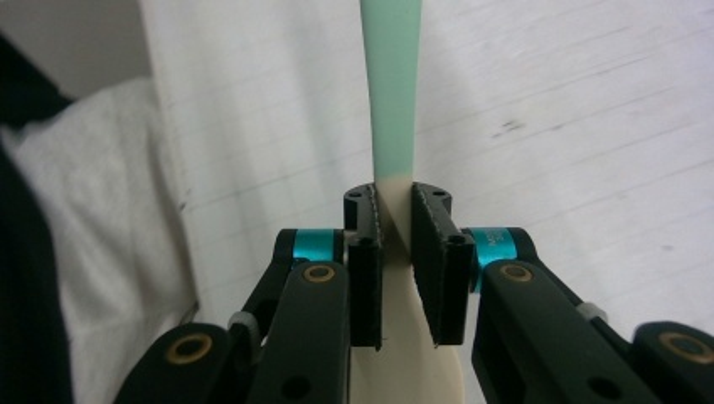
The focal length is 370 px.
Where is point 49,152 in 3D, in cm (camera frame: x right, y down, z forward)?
(-22.2, -3.6, 26.3)

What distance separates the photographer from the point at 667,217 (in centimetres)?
16.0

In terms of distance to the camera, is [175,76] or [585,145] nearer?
[585,145]

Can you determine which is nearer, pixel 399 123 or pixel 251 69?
pixel 399 123

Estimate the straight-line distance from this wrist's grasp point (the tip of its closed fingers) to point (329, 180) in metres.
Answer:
0.07

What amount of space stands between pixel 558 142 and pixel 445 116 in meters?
0.05

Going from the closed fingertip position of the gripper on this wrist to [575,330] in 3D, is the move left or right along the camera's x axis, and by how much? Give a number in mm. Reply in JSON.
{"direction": "right", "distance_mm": 24}

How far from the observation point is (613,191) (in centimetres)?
16.5

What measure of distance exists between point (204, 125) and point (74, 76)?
1.13 metres

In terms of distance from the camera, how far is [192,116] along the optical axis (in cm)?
18.7

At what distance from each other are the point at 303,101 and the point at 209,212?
2.82 inches

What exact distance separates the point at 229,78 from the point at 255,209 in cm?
7.5

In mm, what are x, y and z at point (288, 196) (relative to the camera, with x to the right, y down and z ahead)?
(-32, -3, 172)

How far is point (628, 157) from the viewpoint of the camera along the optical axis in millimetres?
169

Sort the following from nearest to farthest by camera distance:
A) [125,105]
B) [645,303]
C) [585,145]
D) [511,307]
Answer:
[511,307]
[645,303]
[585,145]
[125,105]

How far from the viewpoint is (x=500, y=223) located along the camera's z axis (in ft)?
0.54

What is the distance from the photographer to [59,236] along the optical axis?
0.805 feet

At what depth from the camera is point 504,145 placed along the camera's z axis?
0.571ft

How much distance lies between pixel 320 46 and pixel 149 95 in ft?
0.54

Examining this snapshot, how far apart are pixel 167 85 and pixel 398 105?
0.507 feet

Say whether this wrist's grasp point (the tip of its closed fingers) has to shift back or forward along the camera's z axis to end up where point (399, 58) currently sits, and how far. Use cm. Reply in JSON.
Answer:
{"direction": "back", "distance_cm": 2.4}

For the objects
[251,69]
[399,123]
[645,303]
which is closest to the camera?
[399,123]

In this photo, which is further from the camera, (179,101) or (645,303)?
(179,101)

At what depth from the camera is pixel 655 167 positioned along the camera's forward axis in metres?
0.17

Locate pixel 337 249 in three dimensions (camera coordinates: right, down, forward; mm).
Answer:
(-4, 11, 83)

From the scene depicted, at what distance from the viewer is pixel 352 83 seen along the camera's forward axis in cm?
18.8

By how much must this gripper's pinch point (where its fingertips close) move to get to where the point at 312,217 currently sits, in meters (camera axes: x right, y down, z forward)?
(-0.029, 0.001, 0.056)
